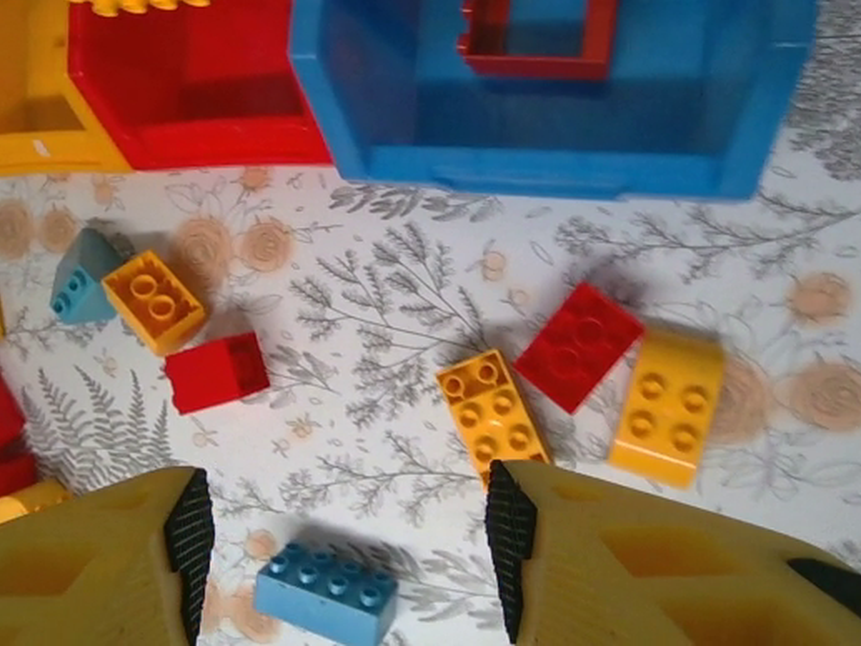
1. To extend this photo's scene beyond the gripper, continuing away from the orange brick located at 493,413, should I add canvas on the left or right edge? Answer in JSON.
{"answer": "left"}
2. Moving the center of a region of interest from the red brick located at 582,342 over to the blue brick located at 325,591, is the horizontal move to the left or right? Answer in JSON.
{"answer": "left"}
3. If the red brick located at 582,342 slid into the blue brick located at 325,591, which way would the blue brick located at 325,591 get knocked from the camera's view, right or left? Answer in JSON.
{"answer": "left"}
